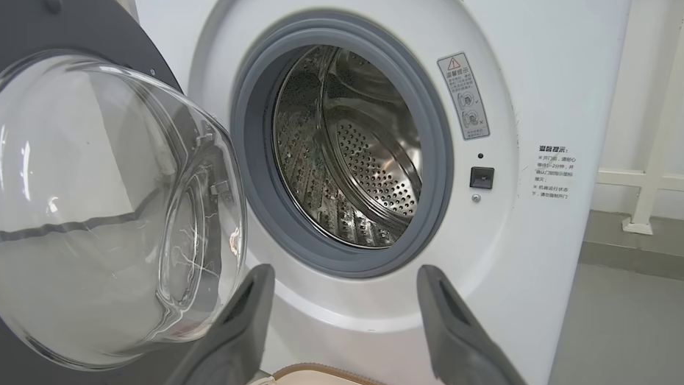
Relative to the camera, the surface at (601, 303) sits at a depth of 0.875m.
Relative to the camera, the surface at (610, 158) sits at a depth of 1.047m.
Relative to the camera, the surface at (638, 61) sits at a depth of 0.961m.
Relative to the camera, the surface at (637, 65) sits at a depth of 0.964m.
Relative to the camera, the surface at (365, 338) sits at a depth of 0.510m.
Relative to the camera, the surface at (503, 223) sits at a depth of 0.374m.
